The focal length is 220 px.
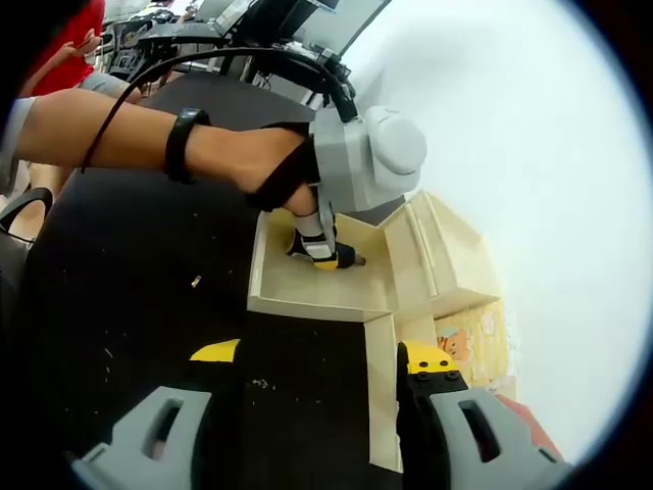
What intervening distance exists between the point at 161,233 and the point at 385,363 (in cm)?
30.0

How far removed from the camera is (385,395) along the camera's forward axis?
0.204 metres

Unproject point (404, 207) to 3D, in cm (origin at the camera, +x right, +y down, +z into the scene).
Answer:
(10.7, -4.9, 27.0)

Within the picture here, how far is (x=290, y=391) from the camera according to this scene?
7.33 inches

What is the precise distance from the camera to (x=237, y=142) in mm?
133

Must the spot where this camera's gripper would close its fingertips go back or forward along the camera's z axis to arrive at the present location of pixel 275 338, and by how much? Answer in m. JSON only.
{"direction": "forward", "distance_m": 0.083}

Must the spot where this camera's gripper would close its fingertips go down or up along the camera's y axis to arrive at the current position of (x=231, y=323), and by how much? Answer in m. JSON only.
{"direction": "down", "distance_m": 0.024}

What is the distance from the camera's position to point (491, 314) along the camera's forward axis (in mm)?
226

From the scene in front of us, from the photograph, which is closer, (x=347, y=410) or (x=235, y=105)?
(x=347, y=410)

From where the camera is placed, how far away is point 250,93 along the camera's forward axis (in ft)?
1.438

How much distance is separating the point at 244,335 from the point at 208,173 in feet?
0.509

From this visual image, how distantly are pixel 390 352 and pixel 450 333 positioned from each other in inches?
4.56

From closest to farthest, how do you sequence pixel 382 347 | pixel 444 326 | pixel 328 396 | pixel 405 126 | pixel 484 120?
pixel 405 126, pixel 328 396, pixel 382 347, pixel 444 326, pixel 484 120

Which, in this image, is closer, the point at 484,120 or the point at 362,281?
the point at 362,281

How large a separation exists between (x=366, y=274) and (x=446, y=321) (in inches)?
5.87

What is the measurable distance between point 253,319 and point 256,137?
6.80 inches

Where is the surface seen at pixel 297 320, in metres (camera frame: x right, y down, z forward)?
(-0.030, 0.086, 0.235)

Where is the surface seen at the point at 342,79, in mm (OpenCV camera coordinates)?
(113, -1000, 1025)

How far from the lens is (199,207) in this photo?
0.233 metres

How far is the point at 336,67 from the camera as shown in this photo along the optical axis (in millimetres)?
969

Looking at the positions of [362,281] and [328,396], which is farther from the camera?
[362,281]

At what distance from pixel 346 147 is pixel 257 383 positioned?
0.218 meters

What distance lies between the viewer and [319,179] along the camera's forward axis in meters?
0.146

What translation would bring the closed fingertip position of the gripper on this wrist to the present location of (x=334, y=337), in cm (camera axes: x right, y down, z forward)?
(0.2, 5.8, 12.0)

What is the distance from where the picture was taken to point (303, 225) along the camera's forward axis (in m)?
0.172

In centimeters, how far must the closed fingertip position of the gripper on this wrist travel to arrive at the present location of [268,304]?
8.8

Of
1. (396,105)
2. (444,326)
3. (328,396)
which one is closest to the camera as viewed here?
(328,396)
